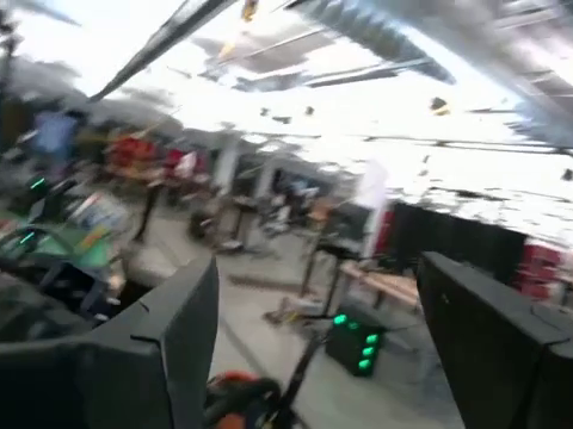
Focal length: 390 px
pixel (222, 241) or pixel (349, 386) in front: pixel (349, 386)
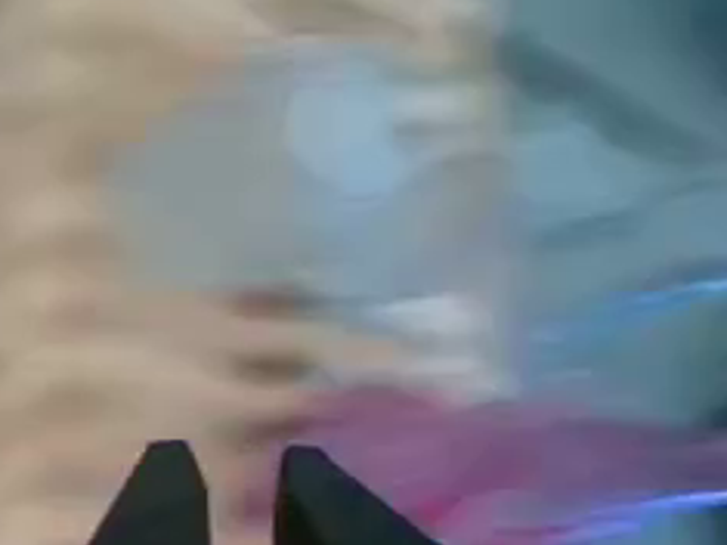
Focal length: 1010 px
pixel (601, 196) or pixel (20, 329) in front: pixel (20, 329)
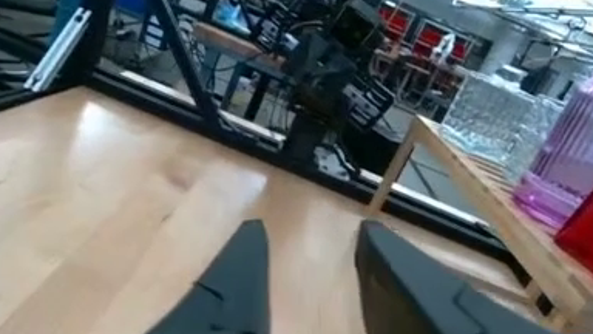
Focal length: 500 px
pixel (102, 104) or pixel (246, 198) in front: pixel (246, 198)
